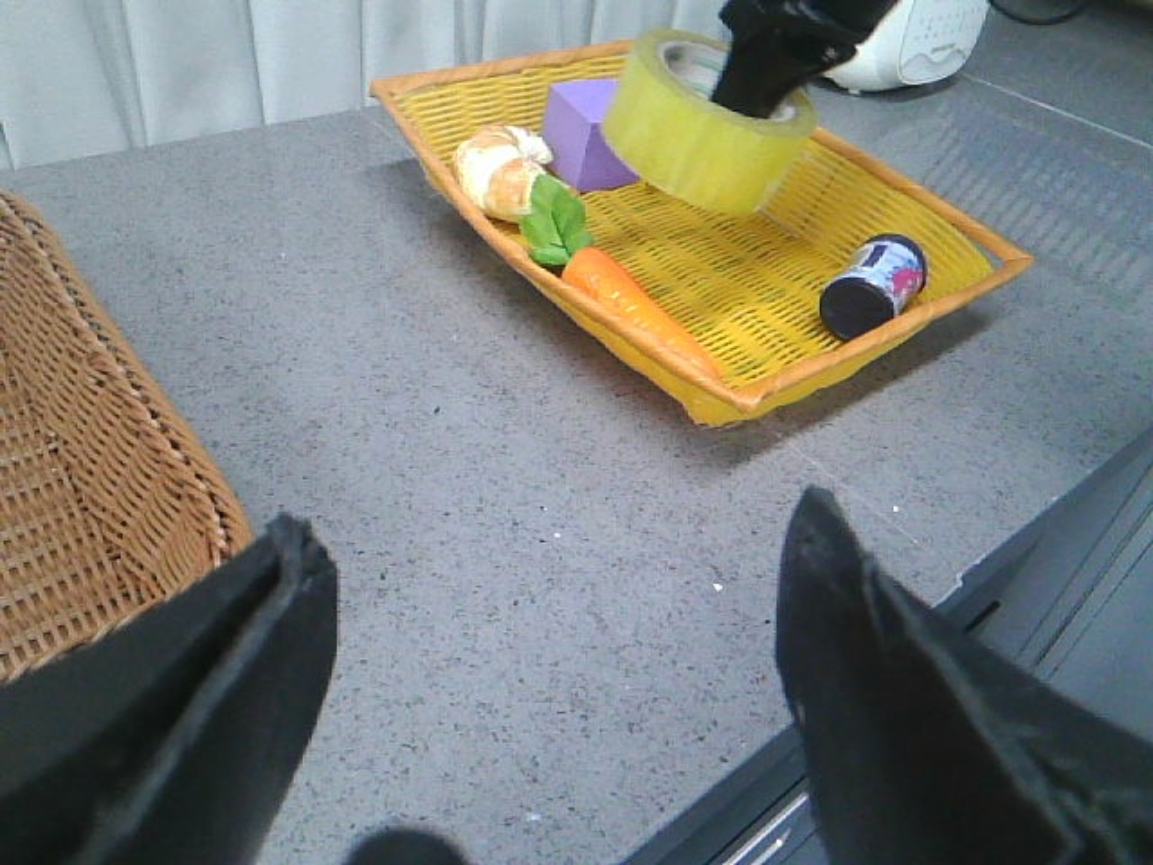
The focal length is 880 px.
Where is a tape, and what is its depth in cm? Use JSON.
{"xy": [707, 154], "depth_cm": 45.4}
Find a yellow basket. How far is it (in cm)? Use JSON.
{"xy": [743, 280], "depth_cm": 61.8}
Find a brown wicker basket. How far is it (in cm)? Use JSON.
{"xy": [118, 509], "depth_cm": 38.2}
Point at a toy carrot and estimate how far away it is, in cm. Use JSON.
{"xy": [553, 229], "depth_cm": 57.1}
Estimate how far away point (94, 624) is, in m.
0.35
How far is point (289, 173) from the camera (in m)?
0.69
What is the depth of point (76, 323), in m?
0.41
